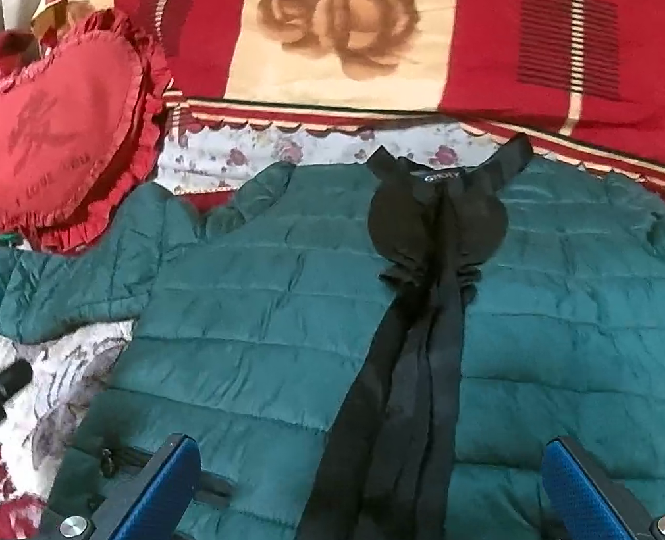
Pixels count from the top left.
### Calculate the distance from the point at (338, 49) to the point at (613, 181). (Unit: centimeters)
approximately 31.8 centimeters

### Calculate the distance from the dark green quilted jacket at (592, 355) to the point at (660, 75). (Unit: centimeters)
approximately 35.3 centimeters

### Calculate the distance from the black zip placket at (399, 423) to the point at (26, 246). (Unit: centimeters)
approximately 58.3 centimeters

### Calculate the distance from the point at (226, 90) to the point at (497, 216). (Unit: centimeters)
approximately 35.5 centimeters

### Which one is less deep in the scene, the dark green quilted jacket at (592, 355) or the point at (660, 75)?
the dark green quilted jacket at (592, 355)

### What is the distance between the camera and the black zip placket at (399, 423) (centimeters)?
approximately 19.0 centimeters

